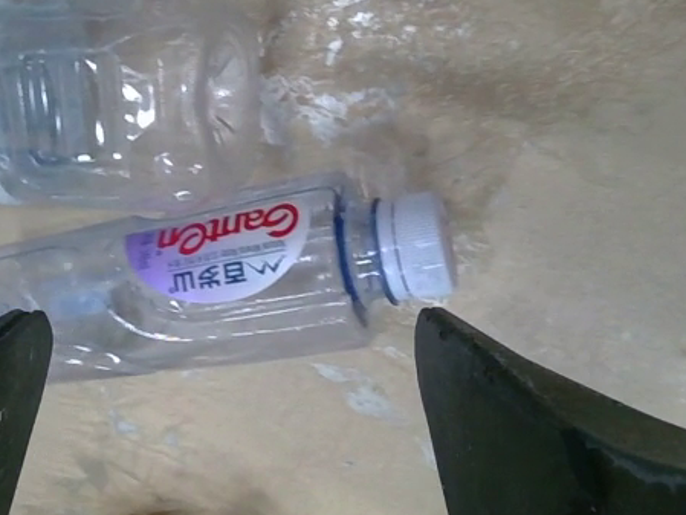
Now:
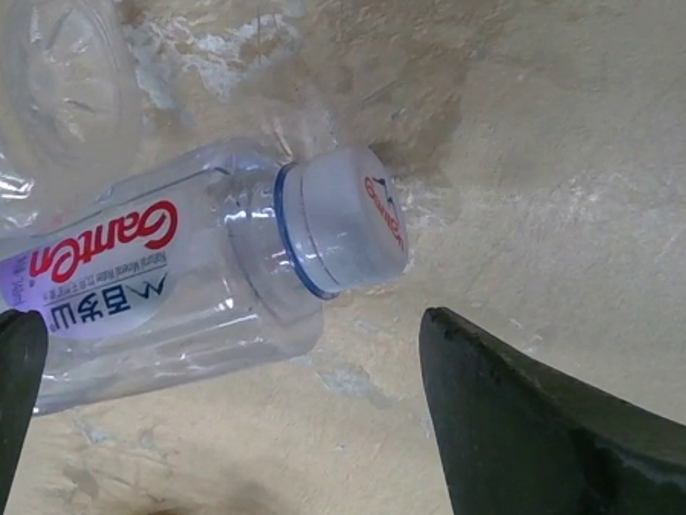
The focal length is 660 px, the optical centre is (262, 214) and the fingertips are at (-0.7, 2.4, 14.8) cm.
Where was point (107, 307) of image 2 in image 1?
[225, 278]
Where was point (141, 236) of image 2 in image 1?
[265, 226]
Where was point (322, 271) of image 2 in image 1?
[399, 279]
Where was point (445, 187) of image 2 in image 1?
[483, 243]
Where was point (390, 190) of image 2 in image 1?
[453, 229]
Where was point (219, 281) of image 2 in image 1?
[323, 270]
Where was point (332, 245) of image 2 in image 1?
[412, 259]
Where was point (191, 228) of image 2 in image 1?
[309, 226]
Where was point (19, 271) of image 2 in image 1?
[146, 243]
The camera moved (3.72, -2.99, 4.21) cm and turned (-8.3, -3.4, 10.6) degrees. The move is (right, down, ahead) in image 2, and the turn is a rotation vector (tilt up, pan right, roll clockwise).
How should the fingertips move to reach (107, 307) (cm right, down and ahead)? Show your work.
Same point in image 1: (225, 278)
Lens distortion: small
Without the rotation = (225, 278) rotated by (8.3, 3.4, -10.6) degrees = (268, 185)
Disparity in x = 268 − 107 = 161 px
Pixels from centre = 268 − 262 = 6 px
Depth = (focal length × move right − pixels from centre × move ahead) / disparity = (660 × 3.72 − 6 × 4.21) / 161 = (2455.2 − 25.26) / 161 = 2429.94 / 161 = 15.1 cm
Right of the camera = (x − centre x) × depth / focal length = (107 − 262) × 15.1 / 660 = -3.5 cm
Down from the camera = (y − centre y) × depth / focal length = (307 − 214) × 15.1 / 660 = 2.1 cm
From the fingertips = (right, down, depth) − fingertips = (-3.5, 2.1, 15.1) − (-0.7, 2.4, 14.8) = (-2.8, -0.3, 0.3) cm
Between the fingers? maybe
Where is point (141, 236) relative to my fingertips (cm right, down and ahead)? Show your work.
Same point in image 1: (265, 226)
Lens distortion: small
Without the rotation = (265, 226) rotated by (8.3, 3.4, -10.6) degrees = (298, 126)
Disparity in x = 298 − 141 = 157 px
Pixels from centre = 298 − 262 = 36 px
Depth = (focal length × move right − pixels from centre × move ahead) / disparity = (660 × 3.72 − 36 × 4.21) / 157 = (2455.2 − 151.56) / 157 = 2303.64 / 157 = 14.7 cm
Right of the camera = (x − centre x) × depth / focal length = (141 − 262) × 14.7 / 660 = -2.7 cm
Down from the camera = (y − centre y) × depth / focal length = (236 − 214) × 14.7 / 660 = 0.5 cm
From the fingertips = (right, down, depth) − fingertips = (-2.7, 0.5, 14.7) − (-0.7, 2.4, 14.8) = (-2.0, -1.9, -0.1) cm
Between the fingers? maybe
